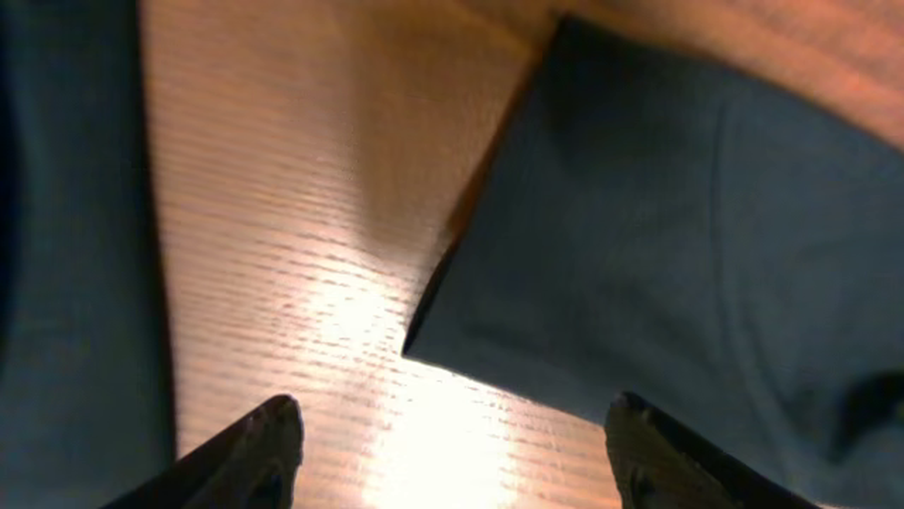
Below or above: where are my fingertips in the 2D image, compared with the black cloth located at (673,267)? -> In the 2D image, the fingertips are below the black cloth located at (673,267).
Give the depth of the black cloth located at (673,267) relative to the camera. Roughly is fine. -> In camera coordinates, the black cloth located at (673,267) has a depth of 7 inches.
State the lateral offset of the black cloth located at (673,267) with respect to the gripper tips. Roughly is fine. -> The side-to-side move that centers the gripper on the black cloth located at (673,267) is 3 inches right.
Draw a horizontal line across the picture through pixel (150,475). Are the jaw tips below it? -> No.
